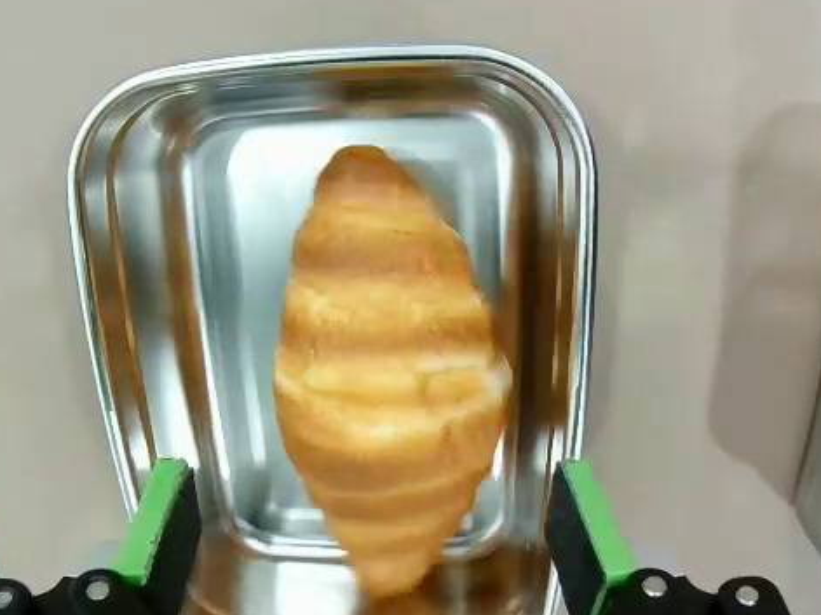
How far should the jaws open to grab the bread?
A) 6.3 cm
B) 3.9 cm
A) 6.3 cm
